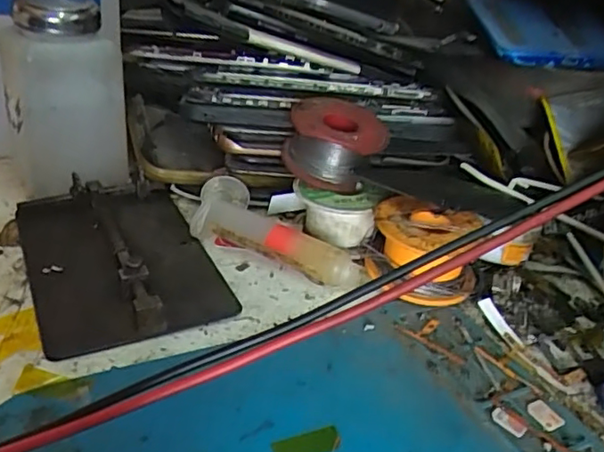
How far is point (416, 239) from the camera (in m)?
0.263
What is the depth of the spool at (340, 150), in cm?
31.4
